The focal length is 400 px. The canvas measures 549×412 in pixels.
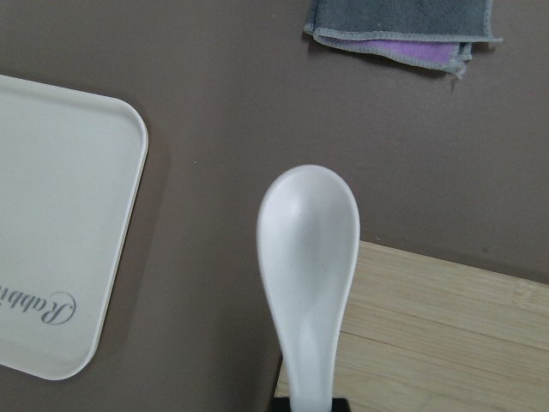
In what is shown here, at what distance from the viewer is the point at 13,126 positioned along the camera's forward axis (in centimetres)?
33.1

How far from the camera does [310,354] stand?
14.8cm

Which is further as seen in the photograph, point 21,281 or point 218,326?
point 21,281

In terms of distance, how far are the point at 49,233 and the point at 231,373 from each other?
7.24 inches

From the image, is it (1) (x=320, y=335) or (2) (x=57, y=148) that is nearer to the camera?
(1) (x=320, y=335)

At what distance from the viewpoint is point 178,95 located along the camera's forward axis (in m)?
0.32

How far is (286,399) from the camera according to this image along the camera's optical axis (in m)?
0.14

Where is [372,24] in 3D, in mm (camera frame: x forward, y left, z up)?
(294, -72, 134)

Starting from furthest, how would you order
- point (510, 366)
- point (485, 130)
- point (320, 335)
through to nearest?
point (485, 130) → point (510, 366) → point (320, 335)

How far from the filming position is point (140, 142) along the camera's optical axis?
316 mm

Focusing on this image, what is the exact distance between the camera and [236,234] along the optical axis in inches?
11.93

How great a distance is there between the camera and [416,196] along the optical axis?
0.948 feet

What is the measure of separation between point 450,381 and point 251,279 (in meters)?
0.15

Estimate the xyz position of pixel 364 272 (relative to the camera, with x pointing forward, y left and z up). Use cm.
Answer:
(27.3, -6.1, -4.7)

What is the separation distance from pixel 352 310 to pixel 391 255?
0.152 feet

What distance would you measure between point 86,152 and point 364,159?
221 millimetres

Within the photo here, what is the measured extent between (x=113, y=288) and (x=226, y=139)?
0.482 ft

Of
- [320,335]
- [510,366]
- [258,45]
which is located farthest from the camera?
[258,45]

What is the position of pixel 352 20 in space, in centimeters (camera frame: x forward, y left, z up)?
(29.5, -5.8, 13.7)

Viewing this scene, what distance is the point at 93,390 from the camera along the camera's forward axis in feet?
1.01

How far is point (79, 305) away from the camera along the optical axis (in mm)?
313

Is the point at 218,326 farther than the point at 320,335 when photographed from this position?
Yes

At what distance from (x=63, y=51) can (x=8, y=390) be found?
28.0cm
